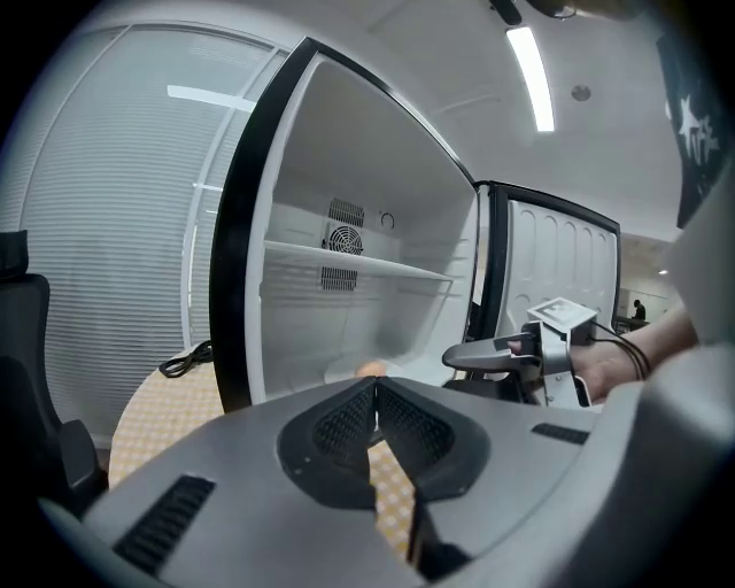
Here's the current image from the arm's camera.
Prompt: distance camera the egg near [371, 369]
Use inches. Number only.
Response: 10.7

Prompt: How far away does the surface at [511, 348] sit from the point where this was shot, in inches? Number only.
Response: 5.9

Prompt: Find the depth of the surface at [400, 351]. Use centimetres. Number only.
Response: 44.6

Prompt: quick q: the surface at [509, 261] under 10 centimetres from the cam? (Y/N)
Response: N

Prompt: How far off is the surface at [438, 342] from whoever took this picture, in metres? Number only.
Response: 0.381

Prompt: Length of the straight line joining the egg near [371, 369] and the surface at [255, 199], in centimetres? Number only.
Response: 27.1

